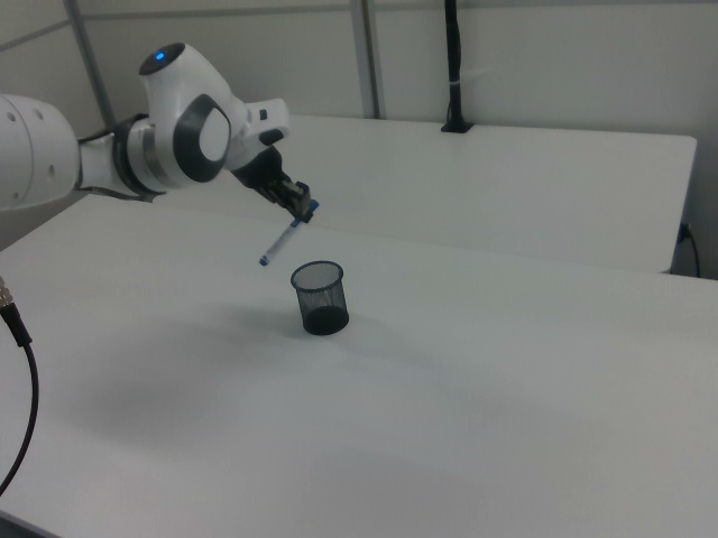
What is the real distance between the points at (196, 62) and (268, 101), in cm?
13.3
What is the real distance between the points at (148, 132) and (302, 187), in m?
0.26
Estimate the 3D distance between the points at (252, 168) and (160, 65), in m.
0.20
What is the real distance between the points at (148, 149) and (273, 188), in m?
0.24
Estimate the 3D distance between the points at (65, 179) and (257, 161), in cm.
34.7
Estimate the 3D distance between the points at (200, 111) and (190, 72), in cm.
5.2
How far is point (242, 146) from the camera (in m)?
0.94
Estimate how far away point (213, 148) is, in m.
0.85
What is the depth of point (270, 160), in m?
0.99
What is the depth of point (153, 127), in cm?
83.8
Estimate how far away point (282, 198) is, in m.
1.05
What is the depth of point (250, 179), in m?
0.99
